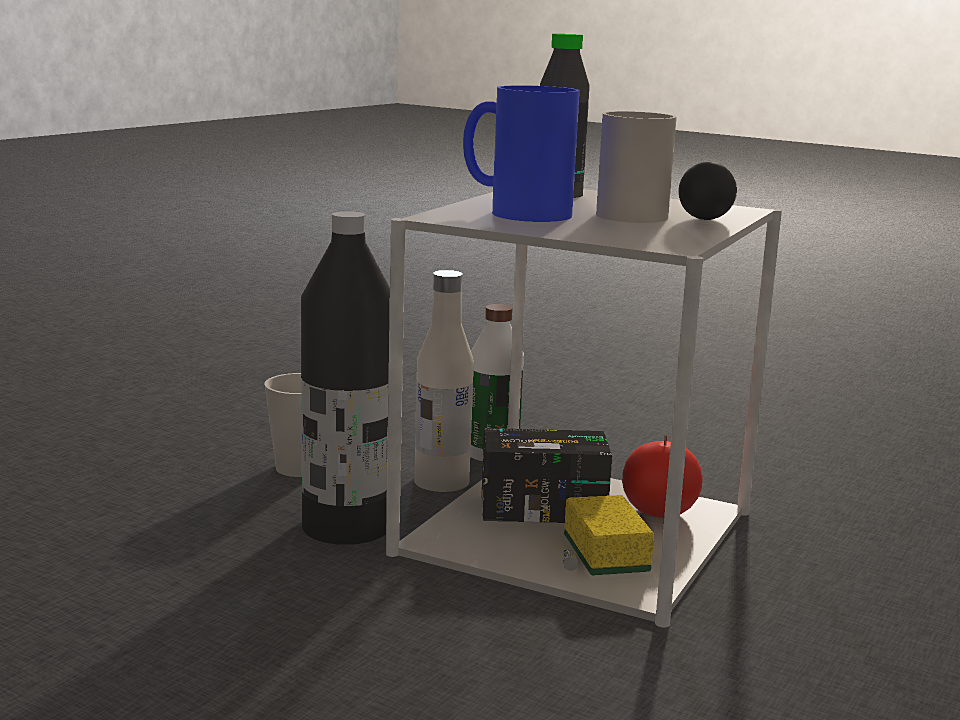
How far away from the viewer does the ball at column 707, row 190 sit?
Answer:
108.4 cm
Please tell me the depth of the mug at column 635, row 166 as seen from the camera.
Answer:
107.5 cm
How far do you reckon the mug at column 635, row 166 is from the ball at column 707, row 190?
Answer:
6.9 cm
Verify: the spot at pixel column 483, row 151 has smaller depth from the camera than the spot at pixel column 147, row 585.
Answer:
No
